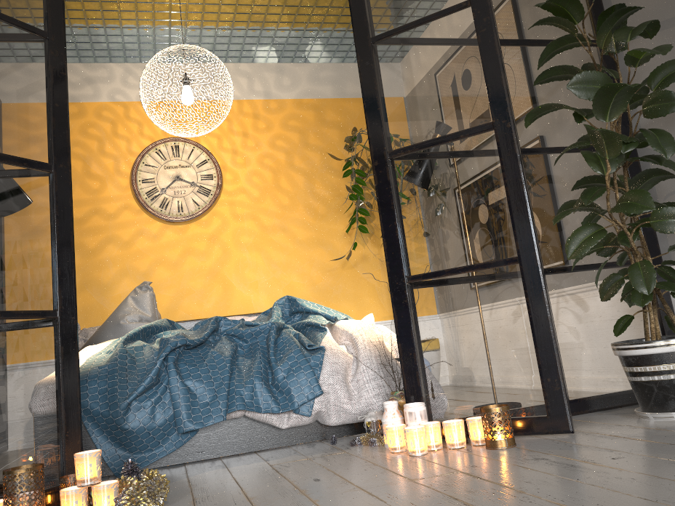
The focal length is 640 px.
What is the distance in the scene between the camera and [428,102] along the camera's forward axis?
9.00 ft

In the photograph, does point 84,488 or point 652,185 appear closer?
point 84,488

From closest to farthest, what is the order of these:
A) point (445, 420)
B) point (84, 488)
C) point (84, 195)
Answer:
1. point (84, 488)
2. point (445, 420)
3. point (84, 195)

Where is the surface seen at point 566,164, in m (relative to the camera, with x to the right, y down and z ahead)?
(1.11, -0.43, 3.11)

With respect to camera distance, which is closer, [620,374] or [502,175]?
[502,175]

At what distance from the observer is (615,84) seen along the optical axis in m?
2.22

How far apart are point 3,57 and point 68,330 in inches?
40.6

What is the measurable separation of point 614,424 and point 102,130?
4.32m

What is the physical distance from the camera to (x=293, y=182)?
18.1 ft

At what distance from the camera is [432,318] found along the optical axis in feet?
8.78

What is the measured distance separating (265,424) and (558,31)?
2.43 meters

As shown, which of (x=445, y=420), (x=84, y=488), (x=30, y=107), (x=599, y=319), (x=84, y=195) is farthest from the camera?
(x=84, y=195)

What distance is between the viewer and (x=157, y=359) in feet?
9.29

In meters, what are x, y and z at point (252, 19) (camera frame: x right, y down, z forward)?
(-0.66, -1.81, 4.88)

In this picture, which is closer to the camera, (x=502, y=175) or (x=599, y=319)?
(x=502, y=175)

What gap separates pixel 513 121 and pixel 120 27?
11.3ft

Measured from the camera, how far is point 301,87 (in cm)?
570

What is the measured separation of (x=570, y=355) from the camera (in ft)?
9.60

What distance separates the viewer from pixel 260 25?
498 cm

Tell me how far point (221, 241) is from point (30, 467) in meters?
3.38

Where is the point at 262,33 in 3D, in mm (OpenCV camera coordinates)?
(-605, -1779, 5119)

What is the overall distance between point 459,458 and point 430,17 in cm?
180

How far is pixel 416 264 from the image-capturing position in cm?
273
